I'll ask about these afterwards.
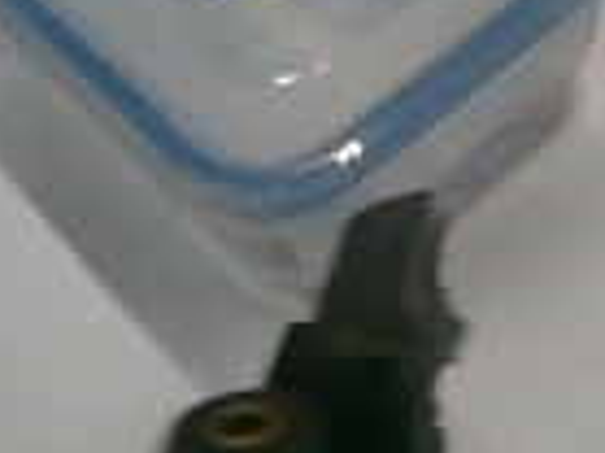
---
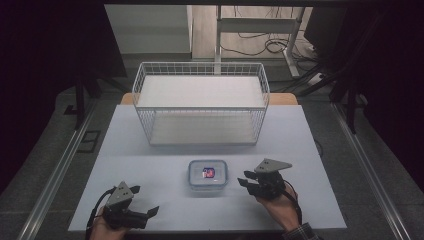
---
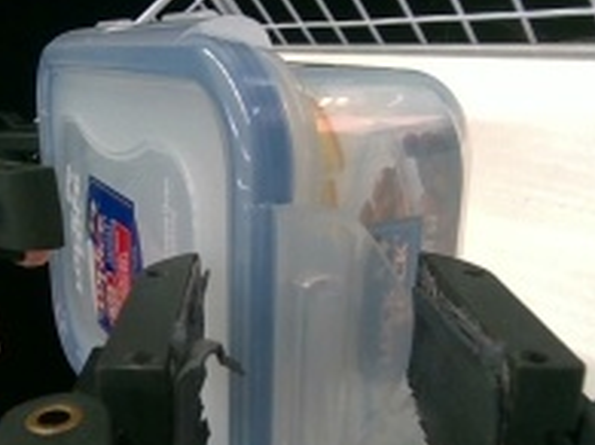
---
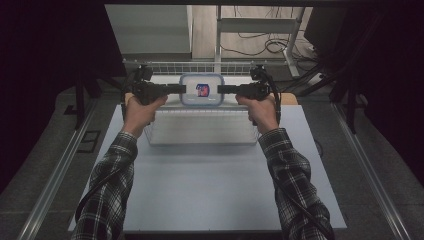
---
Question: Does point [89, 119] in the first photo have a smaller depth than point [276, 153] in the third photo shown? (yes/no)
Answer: No

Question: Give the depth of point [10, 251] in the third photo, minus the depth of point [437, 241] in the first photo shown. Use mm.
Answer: 85 mm

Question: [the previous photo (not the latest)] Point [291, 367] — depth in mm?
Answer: Approx. 94 mm

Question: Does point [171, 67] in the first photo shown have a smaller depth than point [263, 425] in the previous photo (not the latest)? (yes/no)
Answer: No

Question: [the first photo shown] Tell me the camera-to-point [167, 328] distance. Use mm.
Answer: Approx. 195 mm

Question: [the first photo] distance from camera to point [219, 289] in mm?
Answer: Approx. 197 mm

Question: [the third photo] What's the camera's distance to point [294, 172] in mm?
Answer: Approx. 91 mm

